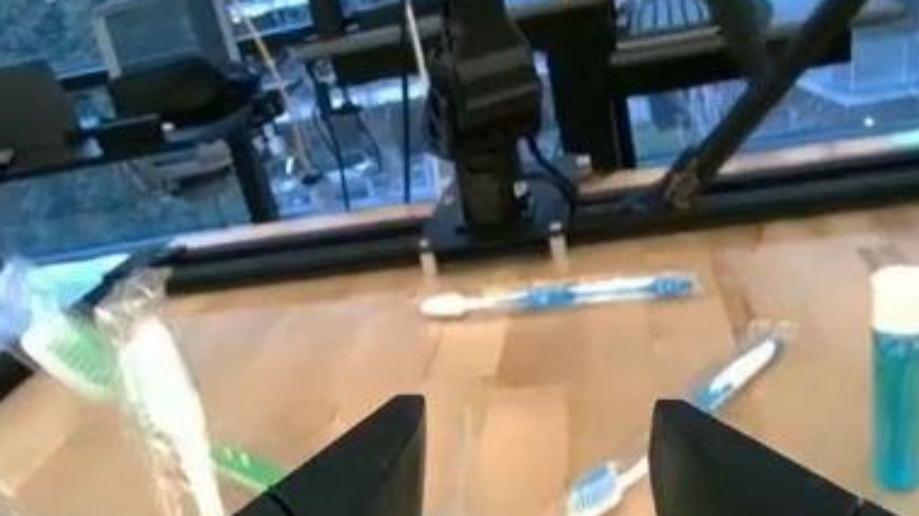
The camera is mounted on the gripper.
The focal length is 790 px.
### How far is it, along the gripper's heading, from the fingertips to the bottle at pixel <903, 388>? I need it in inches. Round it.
7 inches

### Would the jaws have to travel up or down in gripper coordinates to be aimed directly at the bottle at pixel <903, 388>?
down

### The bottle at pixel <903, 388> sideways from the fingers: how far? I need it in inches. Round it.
6 inches to the right

